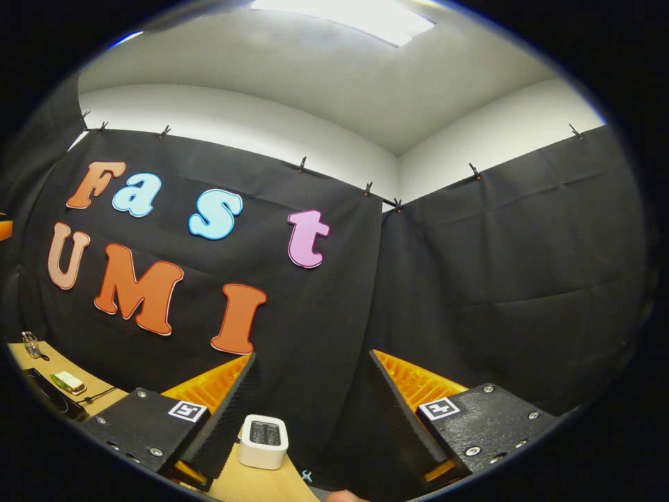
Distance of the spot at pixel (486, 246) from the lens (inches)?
25.9 in

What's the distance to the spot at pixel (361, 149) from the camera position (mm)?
2434 mm

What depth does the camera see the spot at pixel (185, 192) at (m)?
0.774 m

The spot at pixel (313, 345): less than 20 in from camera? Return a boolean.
false

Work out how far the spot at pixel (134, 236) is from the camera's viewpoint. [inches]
23.2 in

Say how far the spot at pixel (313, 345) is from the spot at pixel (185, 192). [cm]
91.9 cm

